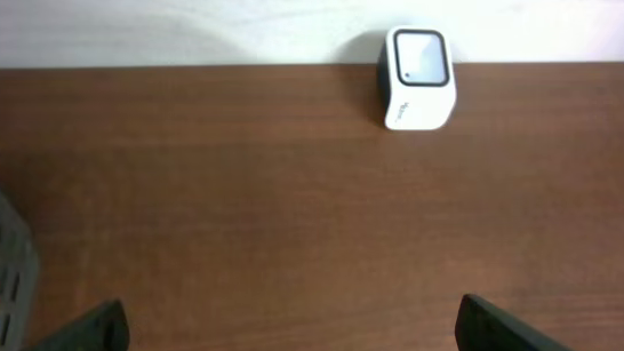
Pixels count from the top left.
The distance from the camera to the spot at column 6, row 55 is 51.1 centimeters.
Behind the spot at column 237, row 303, at a greater camera distance, sits the spot at column 503, row 134, by 17.8 centimeters.
The spot at column 444, row 31 is at a depth of 58.3 centimeters.
The camera's distance to the spot at column 241, row 265 comes out to 40.7 centimeters.
The Euclidean distance from the spot at column 444, row 31 to the spot at column 567, row 172 measures 27.2 centimeters.
The vector from the spot at column 241, row 265 to the spot at column 237, row 303 has a length of 4.2 centimeters.
